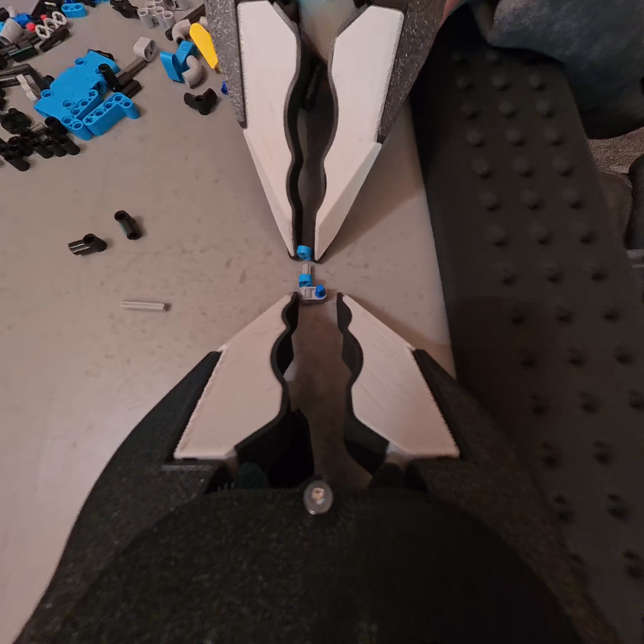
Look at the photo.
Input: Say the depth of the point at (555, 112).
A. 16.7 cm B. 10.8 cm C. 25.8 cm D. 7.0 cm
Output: A. 16.7 cm
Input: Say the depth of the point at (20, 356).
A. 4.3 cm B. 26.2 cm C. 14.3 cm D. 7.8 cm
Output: C. 14.3 cm
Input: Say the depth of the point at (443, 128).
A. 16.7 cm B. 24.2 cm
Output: A. 16.7 cm
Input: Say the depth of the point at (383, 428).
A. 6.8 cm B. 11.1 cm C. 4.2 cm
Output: A. 6.8 cm
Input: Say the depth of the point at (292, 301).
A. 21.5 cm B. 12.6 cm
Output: B. 12.6 cm
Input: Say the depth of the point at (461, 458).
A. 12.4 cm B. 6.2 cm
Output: B. 6.2 cm
